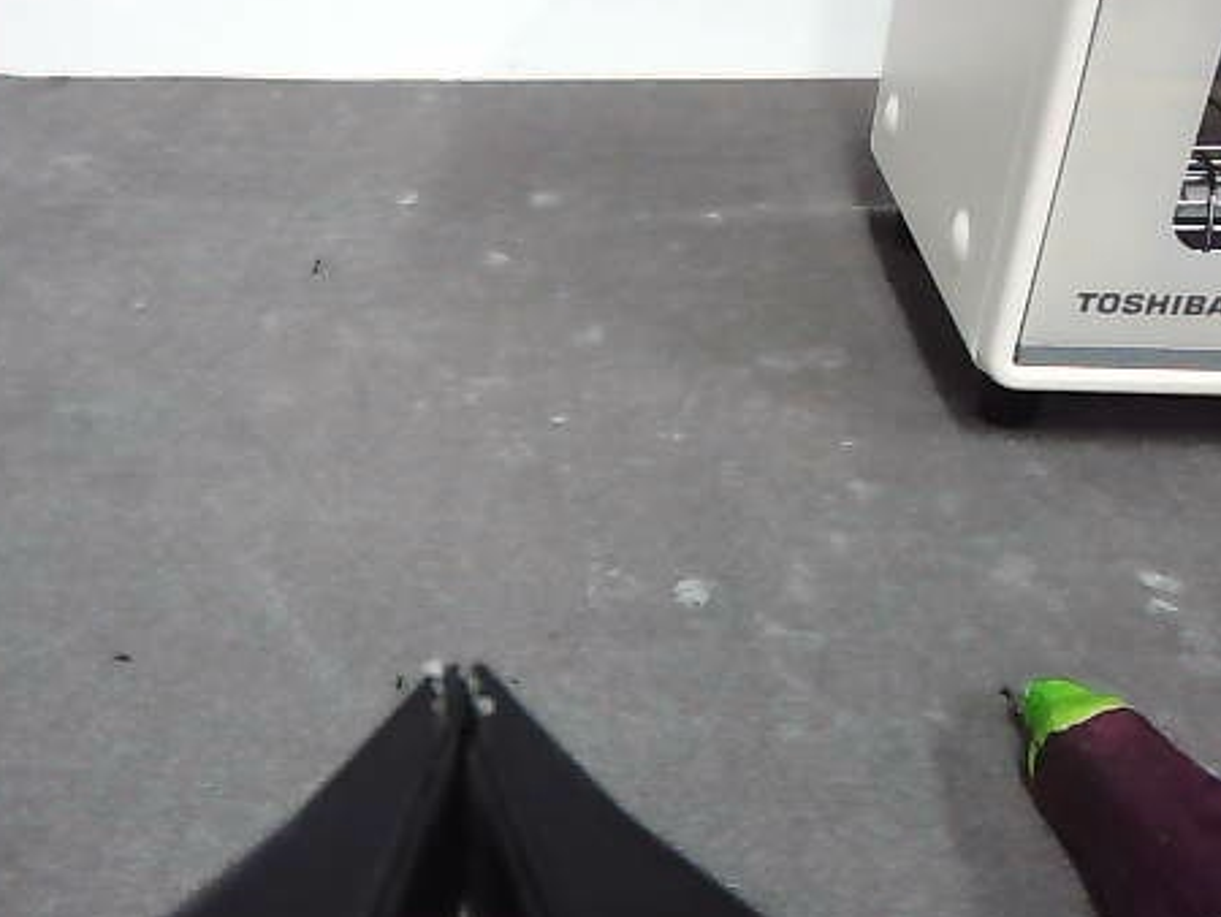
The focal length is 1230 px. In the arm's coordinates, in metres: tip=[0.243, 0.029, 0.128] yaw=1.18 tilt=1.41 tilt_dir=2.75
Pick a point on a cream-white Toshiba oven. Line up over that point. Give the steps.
Cream-white Toshiba oven: at (1094, 109)
Going straight down, the gripper lands: below the picture
Offset right in the picture ≈ 0.165 m
Offset up in the picture ≈ 0.234 m
Picture right, in the arm's axes = (cos(yaw), sin(yaw)) = (cos(1.18), sin(1.18)) = (0.381, 0.925)
Picture up, in the arm's axes = (-sin(yaw), cos(yaw)) = (-0.925, 0.381)
Move = offset right × picture right + offset up × picture up = 0.165 × (0.381, 0.925) + 0.234 × (-0.925, 0.381) = (-0.154, 0.242) m
New position = tip + move = (0.243, 0.029) + (-0.154, 0.242) = (0.089, 0.271) m
Distance to move = √((-0.154)² + 0.242²) = 0.287 m
Lined up before the move (within 0.02 m)? 0.287 ≥ 0.02, so no
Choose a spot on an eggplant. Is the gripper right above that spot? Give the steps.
Eggplant: at (1189, 869)
Going straight down, the gripper lands: below the picture
Offset right in the picture ≈ 0.129 m
Offset up in the picture ≈ 0.065 m
Picture right, in the arm's axes = (cos(yaw), sin(yaw)) = (cos(1.18), sin(1.18)) = (0.381, 0.925)
Picture up, in the arm's axes = (-sin(yaw), cos(yaw)) = (-0.925, 0.381)
Move = offset right × picture right + offset up × picture up = 0.129 × (0.381, 0.925) + 0.065 × (-0.925, 0.381) = (-0.011, 0.144) m
New position = tip + move = (0.243, 0.029) + (-0.011, 0.144) = (0.232, 0.173) m
Distance to move = √((-0.011)² + 0.144²) = 0.144 m
Lined up (within 0.02 m)? 0.144 ≥ 0.02, so no
